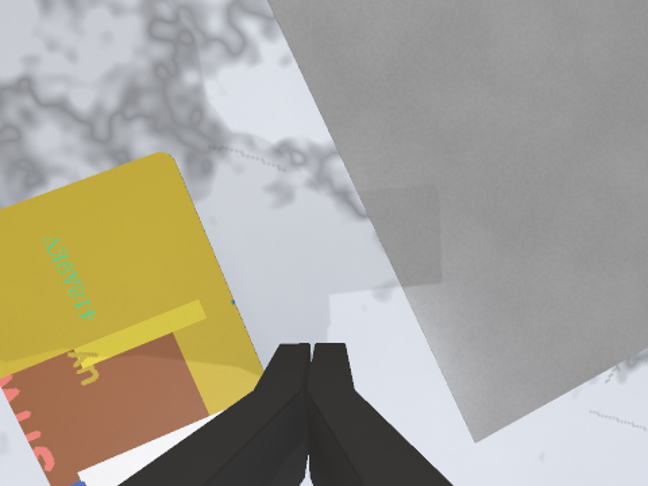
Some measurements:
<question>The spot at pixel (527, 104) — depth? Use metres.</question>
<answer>Close to 0.132 m.</answer>
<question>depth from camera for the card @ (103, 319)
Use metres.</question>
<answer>The card @ (103, 319) sits about 0.125 m away.</answer>
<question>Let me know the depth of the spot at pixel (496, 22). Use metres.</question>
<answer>Roughly 0.129 m from the viewpoint.</answer>
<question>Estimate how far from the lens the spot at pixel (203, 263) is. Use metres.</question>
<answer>It's 0.126 m away.</answer>
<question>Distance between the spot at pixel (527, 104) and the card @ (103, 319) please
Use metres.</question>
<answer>Estimated: 0.113 m.</answer>
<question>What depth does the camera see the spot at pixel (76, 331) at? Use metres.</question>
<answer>Somewhere near 0.124 m.</answer>
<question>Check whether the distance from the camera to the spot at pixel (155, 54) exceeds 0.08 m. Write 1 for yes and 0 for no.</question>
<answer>1</answer>
